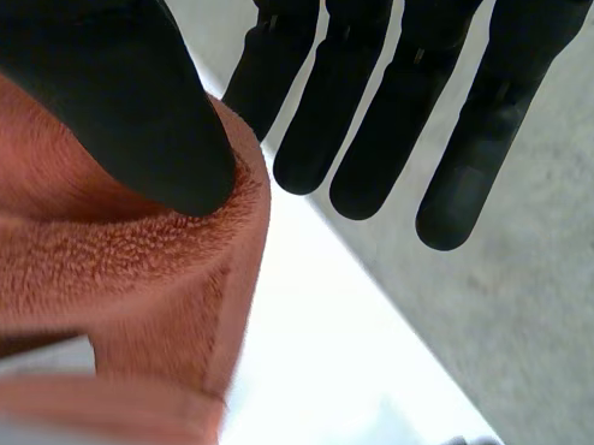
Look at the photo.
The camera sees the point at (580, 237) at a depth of 54.5 cm.
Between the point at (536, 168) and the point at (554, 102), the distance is 7.6 cm.
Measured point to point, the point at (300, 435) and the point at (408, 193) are 37.7 cm apart.
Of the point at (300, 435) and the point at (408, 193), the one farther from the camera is the point at (408, 193).
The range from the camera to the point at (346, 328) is 49.1 cm.
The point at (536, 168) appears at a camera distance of 55.7 cm.
